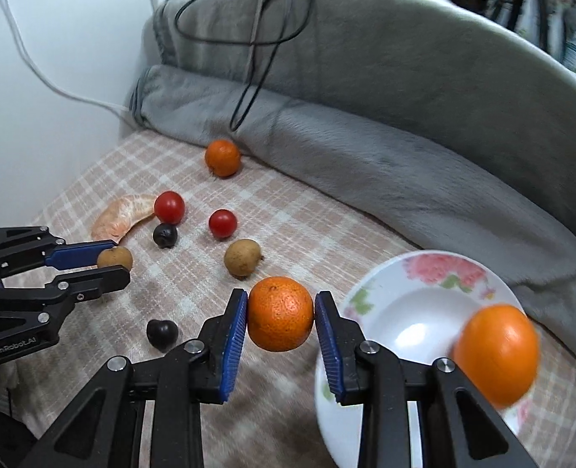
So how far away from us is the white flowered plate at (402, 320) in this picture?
About 0.169 meters.
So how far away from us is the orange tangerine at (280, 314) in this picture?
About 0.105 meters.
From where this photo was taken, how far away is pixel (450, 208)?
About 0.190 meters.
